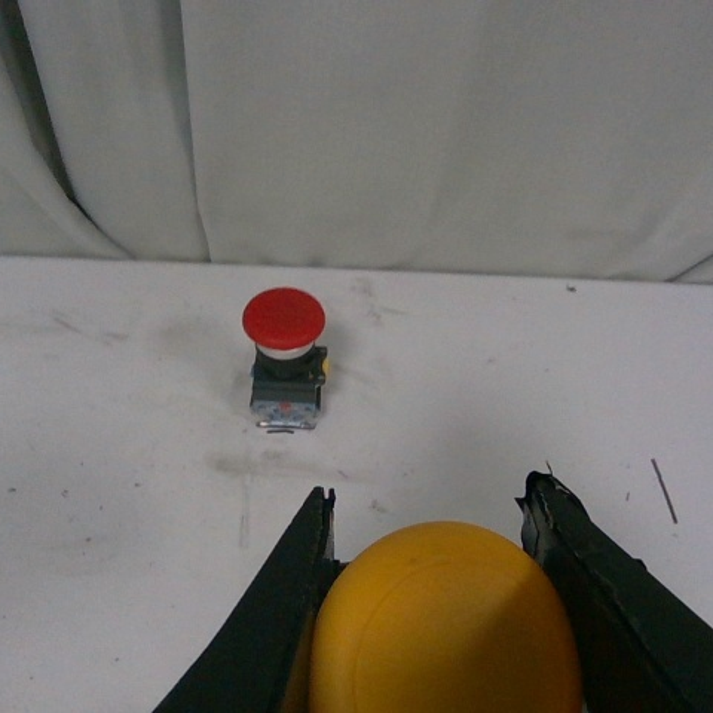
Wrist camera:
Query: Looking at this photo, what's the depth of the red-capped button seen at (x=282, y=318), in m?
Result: Around 0.273 m.
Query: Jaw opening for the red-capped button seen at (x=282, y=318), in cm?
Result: That'd be about 3.7 cm.
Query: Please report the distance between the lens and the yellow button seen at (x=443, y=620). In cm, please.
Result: About 7.4 cm.
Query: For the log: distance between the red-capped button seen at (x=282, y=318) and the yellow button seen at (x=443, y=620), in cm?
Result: Roughly 21.1 cm.
